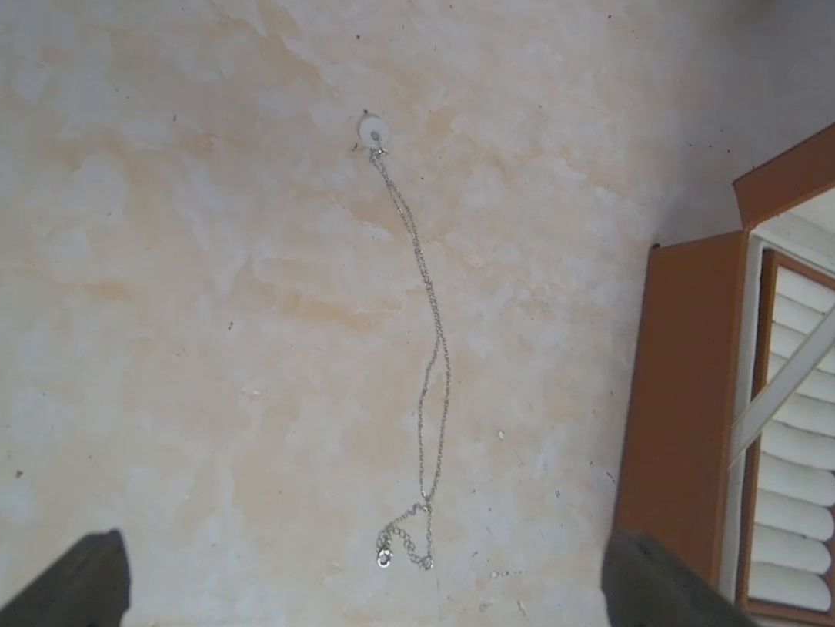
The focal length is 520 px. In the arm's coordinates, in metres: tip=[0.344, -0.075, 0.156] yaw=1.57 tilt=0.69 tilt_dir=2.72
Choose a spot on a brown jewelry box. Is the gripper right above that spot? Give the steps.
Brown jewelry box: at (683, 390)
Going straight down, the gripper lands at: (245, 425)
Error right in the picture ≈ 0.213 m
Error up in the picture ≈ 0.011 m
Picture right, in the arm's axes = (cos(yaw), sin(yaw)) = (cos(1.57), sin(1.57)) = (0.001, 1.000)
Picture up, in the arm's axes = (-sin(yaw), cos(yaw)) = (-1.000, 0.001)
Move = error right × picture right + error up × picture up = 0.213 × (0.001, 1.000) + 0.011 × (-1.000, 0.001) = (-0.011, 0.213) m
Goal = tip + move = (0.344, -0.075) + (-0.011, 0.213) = (0.333, 0.138) m
Length of the move = √((-0.011)² + 0.213²) = 0.213 m
Lined up (within 0.02 m)? 0.213 ≥ 0.02, so no
